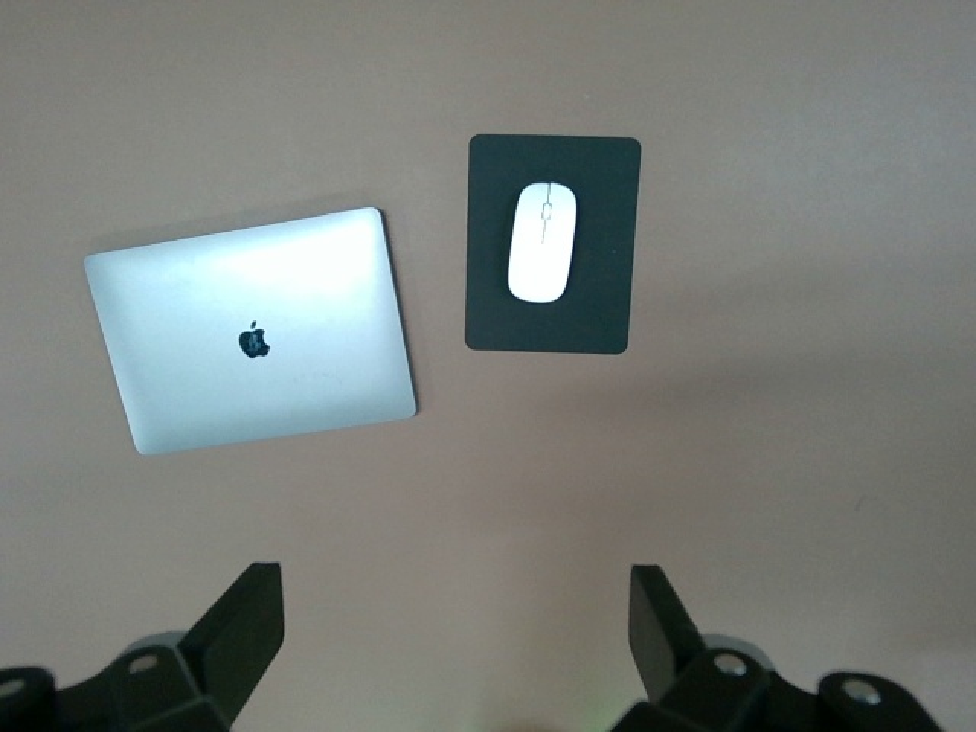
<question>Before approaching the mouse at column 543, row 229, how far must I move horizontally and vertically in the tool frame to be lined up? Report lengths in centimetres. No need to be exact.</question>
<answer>Right 6 cm; up 16 cm.</answer>
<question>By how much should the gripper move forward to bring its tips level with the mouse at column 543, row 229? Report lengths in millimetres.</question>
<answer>407 mm.</answer>
